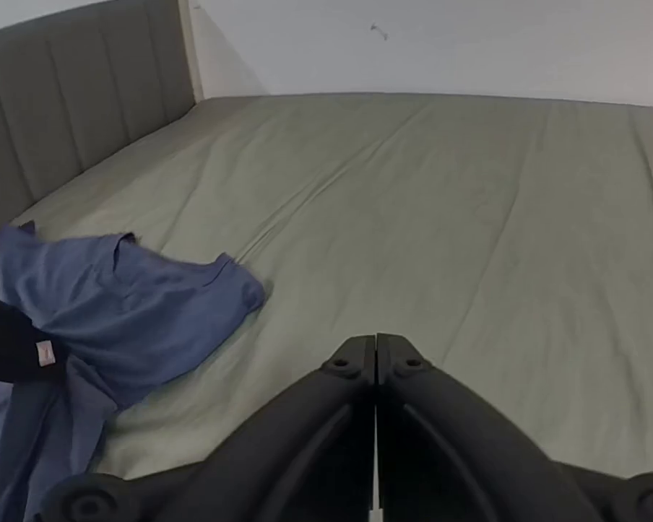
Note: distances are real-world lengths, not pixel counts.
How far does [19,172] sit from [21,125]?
0.094 m

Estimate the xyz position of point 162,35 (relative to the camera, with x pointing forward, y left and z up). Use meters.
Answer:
(0.956, 0.471, 0.593)

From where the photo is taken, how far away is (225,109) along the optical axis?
1.043m

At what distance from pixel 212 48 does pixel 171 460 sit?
1.147 meters

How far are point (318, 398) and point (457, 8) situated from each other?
39.89 inches

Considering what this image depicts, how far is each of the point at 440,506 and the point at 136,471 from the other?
0.310 metres

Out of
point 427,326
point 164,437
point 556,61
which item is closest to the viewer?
point 164,437

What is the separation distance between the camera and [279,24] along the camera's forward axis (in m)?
0.991

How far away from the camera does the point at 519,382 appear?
1.039 feet

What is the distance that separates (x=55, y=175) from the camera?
2.492 feet

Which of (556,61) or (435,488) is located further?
(556,61)

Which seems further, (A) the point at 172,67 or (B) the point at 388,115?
(A) the point at 172,67

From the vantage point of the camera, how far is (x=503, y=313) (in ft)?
1.240

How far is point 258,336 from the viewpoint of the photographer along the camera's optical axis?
0.404 metres

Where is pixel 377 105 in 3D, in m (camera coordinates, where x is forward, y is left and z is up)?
(0.918, -0.119, 0.367)

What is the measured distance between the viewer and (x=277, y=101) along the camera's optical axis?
104.1cm

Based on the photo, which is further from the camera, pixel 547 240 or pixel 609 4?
pixel 609 4

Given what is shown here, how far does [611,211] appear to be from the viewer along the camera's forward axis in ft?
1.541

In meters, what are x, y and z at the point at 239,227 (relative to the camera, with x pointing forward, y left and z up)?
(0.560, 0.120, 0.043)

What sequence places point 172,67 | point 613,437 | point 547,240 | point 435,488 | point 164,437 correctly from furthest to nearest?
1. point 172,67
2. point 547,240
3. point 164,437
4. point 613,437
5. point 435,488

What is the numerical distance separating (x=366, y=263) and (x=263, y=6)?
34.83 inches

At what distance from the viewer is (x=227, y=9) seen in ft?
3.304

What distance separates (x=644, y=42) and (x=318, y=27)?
34.02 inches
